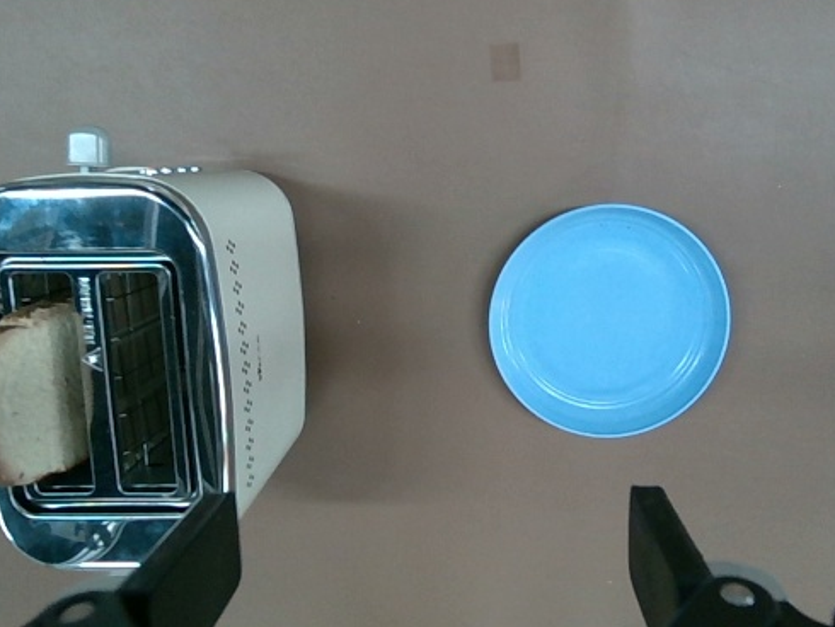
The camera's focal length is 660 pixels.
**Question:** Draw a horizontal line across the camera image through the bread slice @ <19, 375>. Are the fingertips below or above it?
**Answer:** below

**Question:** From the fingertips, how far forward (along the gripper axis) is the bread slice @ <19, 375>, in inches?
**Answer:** approx. 8.0 inches

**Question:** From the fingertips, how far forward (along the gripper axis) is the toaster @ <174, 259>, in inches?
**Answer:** approx. 8.6 inches

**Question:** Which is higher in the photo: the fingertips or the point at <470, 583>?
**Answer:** the fingertips

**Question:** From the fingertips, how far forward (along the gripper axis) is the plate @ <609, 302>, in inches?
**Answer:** approx. 15.5 inches

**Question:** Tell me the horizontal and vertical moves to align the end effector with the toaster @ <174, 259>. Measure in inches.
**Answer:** 6.6 inches left, then 1.6 inches up

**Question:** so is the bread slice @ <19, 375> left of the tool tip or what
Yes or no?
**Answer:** yes

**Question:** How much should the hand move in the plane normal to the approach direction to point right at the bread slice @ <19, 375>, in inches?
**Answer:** 9.8 inches left, then 0.9 inches down

